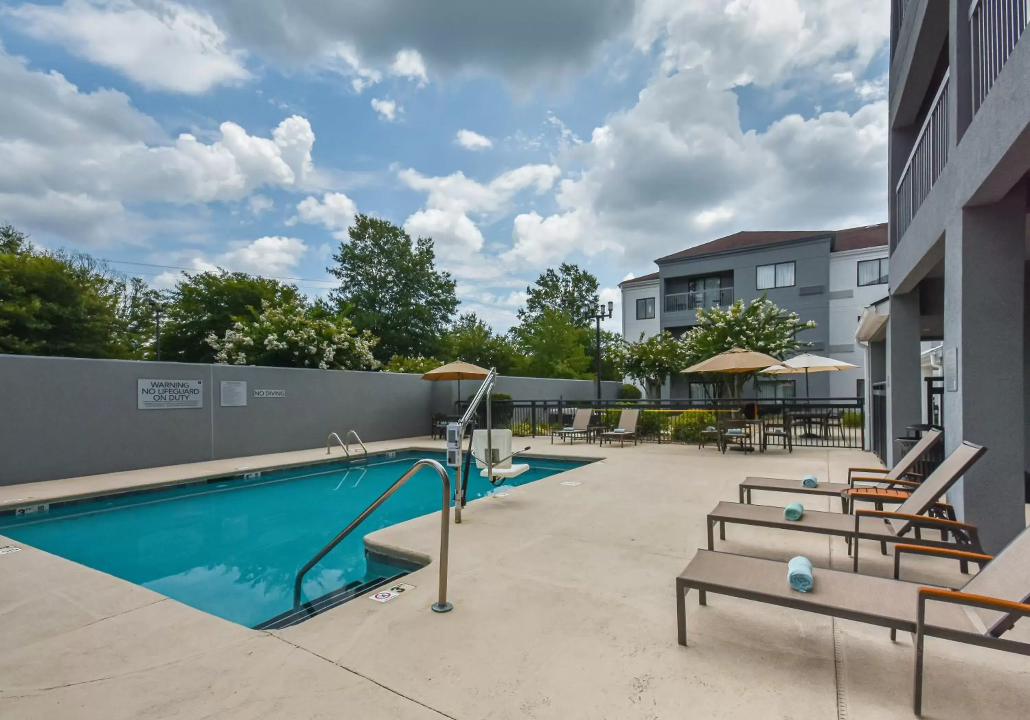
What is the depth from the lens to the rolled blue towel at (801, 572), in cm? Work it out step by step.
Edges: (800, 556), (800, 592)
Real size across the line of sight ≈ 17.3 cm
Size in the image = 592 − 556 = 36 px
Focal length ≈ 510 px
Distance = focal length × real size ÷ size in the image = 510 × 17.3 ÷ 36 = 245.1 cm
